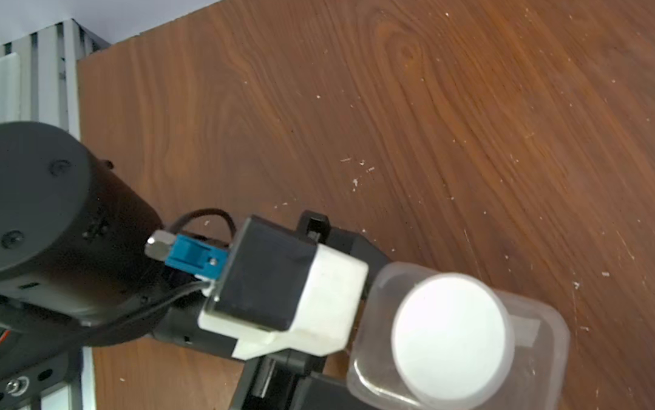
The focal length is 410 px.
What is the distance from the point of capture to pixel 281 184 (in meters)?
0.380

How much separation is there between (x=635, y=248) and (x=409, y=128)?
0.686 feet

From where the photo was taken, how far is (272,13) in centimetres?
48.8

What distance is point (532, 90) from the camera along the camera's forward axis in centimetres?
34.9

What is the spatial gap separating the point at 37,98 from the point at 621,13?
1.989 ft

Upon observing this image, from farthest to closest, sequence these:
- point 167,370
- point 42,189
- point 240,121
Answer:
1. point 240,121
2. point 167,370
3. point 42,189

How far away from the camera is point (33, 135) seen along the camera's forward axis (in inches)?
7.42

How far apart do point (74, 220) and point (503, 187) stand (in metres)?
0.274

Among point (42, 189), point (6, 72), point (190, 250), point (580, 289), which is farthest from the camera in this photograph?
point (6, 72)

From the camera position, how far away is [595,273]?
26.6 centimetres

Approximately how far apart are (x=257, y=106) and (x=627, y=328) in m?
0.370

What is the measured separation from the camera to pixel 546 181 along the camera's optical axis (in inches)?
12.07

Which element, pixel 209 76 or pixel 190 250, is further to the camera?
pixel 209 76

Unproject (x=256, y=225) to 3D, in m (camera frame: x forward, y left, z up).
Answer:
(0.146, 0.022, -0.007)

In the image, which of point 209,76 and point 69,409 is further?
point 209,76

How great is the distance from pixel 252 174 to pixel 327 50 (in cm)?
14.9

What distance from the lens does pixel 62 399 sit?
0.357 meters

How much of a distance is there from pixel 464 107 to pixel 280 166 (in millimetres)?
175

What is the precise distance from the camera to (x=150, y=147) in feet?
1.452

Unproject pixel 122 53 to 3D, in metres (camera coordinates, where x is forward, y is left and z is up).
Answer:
(0.517, 0.213, 0.154)

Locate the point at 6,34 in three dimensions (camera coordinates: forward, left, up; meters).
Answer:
(0.554, 0.339, 0.174)

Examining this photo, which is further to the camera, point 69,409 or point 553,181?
point 69,409

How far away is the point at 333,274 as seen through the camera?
14.7 cm
